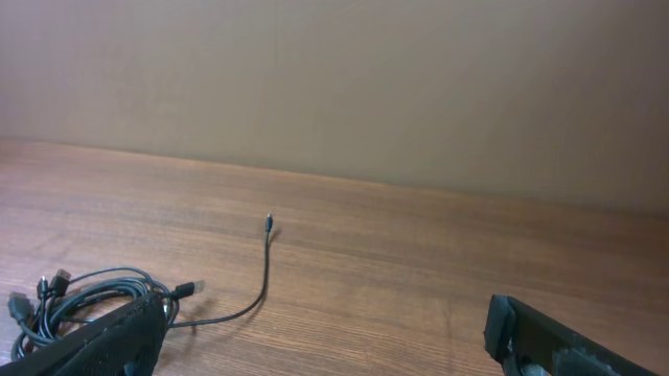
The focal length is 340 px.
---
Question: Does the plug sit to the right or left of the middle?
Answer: left

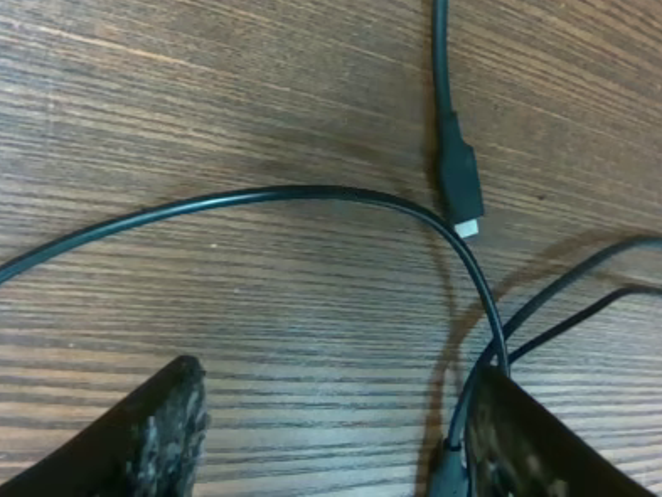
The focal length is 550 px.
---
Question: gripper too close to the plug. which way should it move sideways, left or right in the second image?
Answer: left

